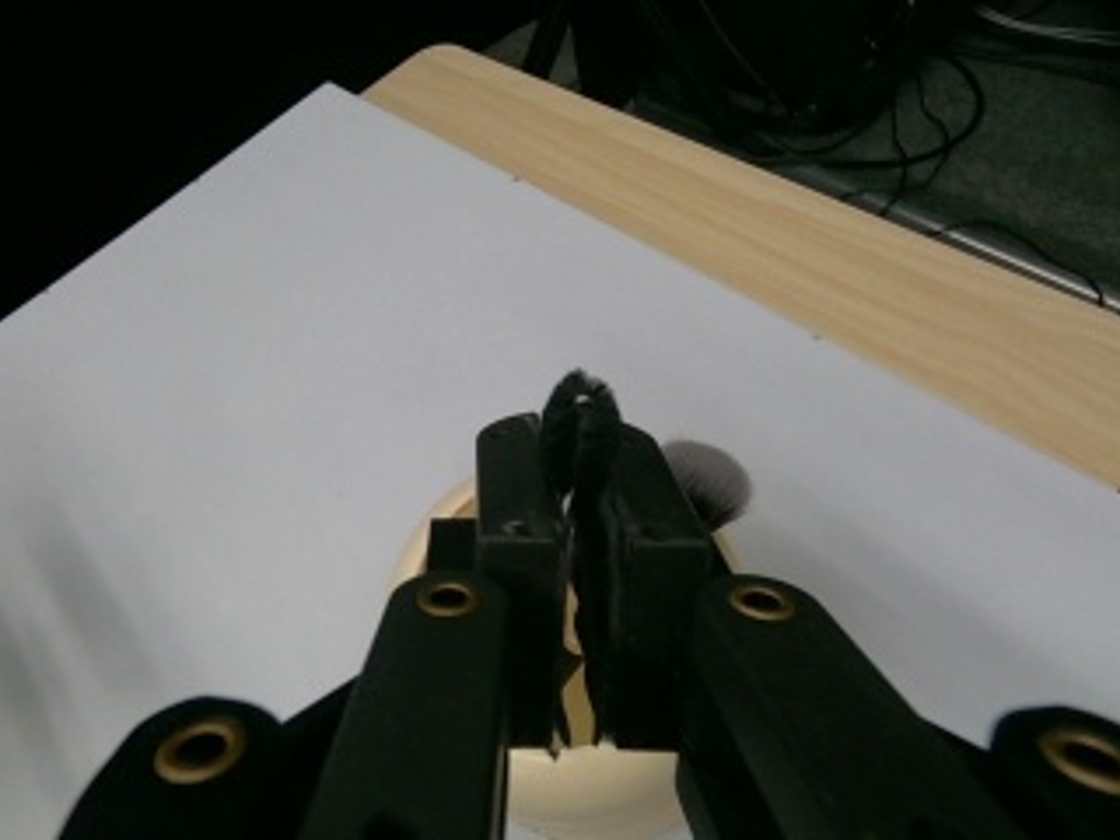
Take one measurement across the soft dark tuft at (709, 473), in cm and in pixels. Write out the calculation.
Actual span ≈ 2.3 cm
Edge pixels: (685, 438), (738, 516)
Span in pixels = √((738 - 685)² + (516 - 438)²) = 94 px
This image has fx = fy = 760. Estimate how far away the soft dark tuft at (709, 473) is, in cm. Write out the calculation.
Depth = focal length × actual span / span in pixels = 760 × 2.3 / 94 = 18.6 cm
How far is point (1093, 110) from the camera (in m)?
1.287
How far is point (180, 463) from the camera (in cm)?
39.3
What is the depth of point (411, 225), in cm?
44.8
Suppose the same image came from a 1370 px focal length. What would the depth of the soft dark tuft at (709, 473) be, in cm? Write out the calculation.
Depth = focal length × actual span / span in pixels = 1370 × 2.3 / 94 = 33.5 cm
